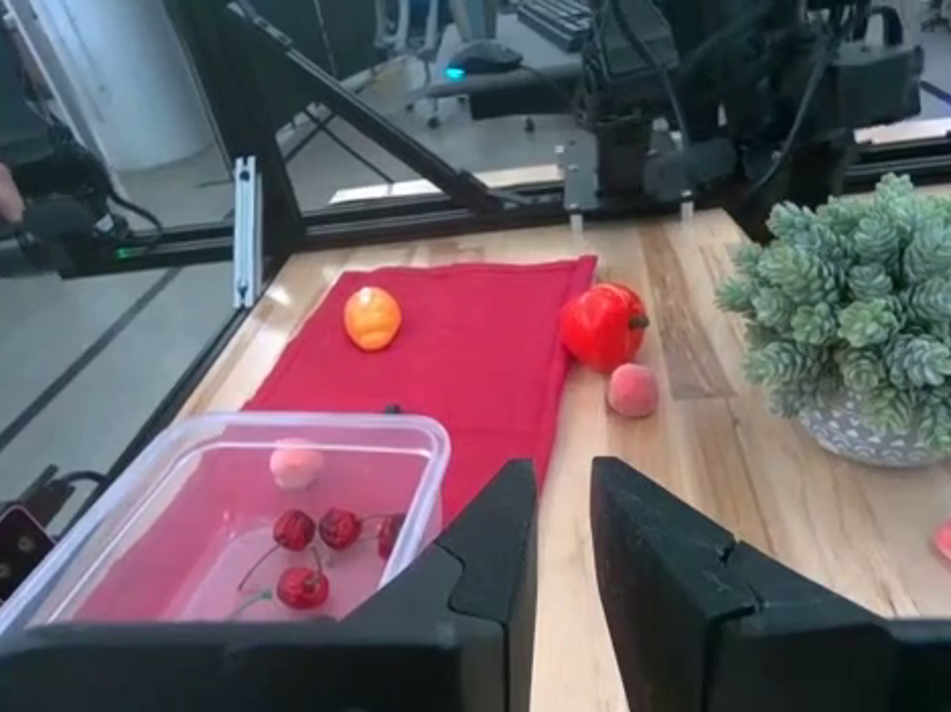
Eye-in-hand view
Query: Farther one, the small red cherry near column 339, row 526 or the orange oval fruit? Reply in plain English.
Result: In this photo, of the small red cherry near column 339, row 526 and the orange oval fruit, the more distant one is the orange oval fruit.
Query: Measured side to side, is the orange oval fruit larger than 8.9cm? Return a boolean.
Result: False
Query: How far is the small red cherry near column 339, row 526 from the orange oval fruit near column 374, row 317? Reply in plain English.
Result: The Euclidean distance from the small red cherry near column 339, row 526 to the orange oval fruit near column 374, row 317 measures 20.3cm.
